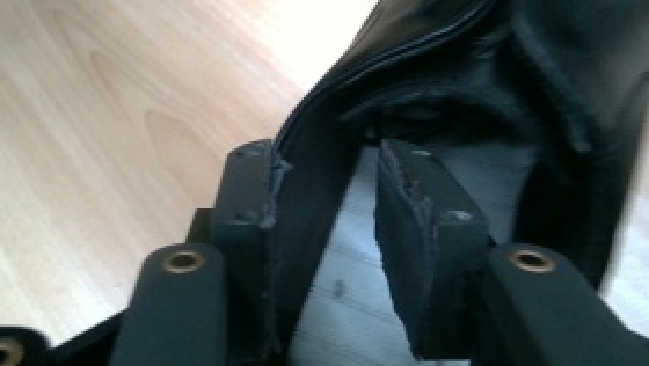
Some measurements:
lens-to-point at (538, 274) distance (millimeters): 71
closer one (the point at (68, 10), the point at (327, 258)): point at (327, 258)
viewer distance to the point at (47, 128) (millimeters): 265
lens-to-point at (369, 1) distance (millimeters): 238
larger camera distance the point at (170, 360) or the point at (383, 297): point at (383, 297)
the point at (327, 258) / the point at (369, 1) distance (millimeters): 123
